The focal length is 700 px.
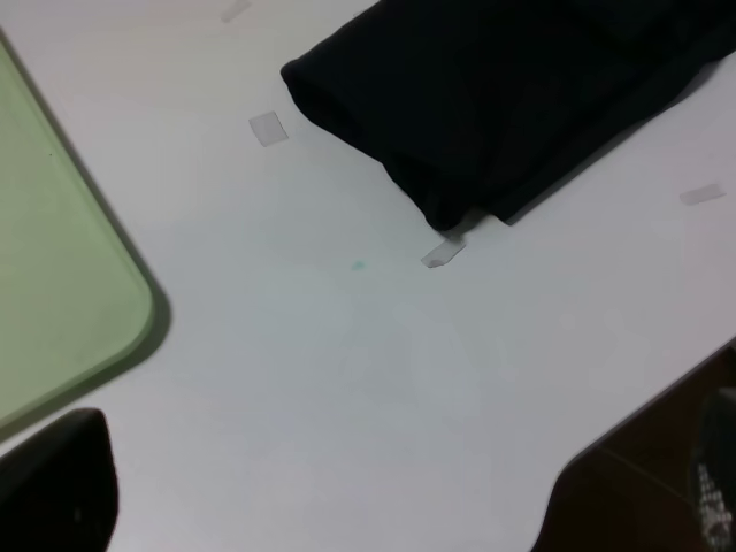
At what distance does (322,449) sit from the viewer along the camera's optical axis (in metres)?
0.367

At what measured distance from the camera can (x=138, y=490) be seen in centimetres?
36.1

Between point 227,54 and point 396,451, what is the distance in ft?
1.068

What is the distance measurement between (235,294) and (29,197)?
0.160m

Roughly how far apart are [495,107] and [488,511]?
24.1 centimetres

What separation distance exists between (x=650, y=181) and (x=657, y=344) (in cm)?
11.6

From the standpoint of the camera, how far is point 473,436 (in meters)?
0.368

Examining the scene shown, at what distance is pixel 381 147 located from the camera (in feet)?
1.421

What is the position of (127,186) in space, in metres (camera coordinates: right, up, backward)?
(-0.158, 0.056, -0.463)

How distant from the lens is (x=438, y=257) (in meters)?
0.424

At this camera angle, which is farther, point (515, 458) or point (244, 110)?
point (244, 110)

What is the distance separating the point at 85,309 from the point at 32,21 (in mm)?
279

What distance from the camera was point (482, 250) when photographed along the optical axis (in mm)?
427

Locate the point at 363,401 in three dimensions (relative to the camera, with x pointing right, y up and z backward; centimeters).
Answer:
(-0.1, -7.0, -37.9)

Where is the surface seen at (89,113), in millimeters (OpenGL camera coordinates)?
(-196, 113, -499)

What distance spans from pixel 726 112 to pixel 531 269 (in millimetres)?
189

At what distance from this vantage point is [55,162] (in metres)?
0.473

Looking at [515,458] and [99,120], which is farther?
[99,120]

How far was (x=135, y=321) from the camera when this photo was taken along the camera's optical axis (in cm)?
40.8

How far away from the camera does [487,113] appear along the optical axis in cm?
43.7
